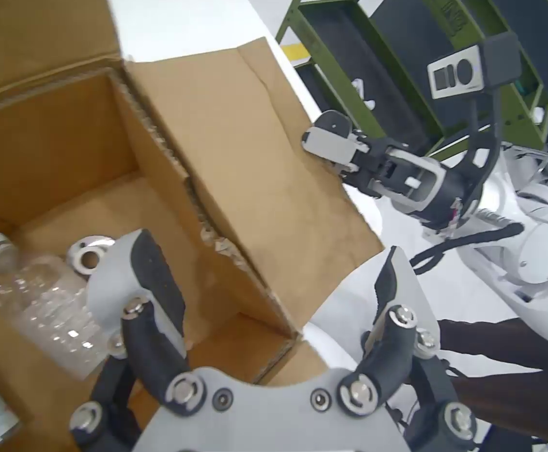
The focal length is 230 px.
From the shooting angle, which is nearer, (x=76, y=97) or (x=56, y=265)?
(x=76, y=97)

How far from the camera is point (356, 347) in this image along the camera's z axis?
3.715ft

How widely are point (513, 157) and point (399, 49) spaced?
199.4 centimetres

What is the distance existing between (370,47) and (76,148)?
1.11 meters

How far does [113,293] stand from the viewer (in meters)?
0.08

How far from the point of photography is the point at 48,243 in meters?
0.24

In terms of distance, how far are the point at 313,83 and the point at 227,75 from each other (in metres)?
1.07

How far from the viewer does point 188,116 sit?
6.71 inches

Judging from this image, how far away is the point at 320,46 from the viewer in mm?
744

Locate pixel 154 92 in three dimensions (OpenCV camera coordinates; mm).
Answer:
(-85, -95, 164)

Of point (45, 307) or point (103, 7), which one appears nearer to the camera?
point (103, 7)

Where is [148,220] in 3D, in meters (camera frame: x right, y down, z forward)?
(-0.155, -0.007, 0.282)

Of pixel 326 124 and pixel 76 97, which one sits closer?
pixel 76 97

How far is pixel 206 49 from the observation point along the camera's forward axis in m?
0.38

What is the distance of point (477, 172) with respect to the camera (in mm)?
201

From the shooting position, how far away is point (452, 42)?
49.9cm

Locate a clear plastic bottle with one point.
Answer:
[36, 299]

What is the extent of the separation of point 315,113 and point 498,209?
338 millimetres
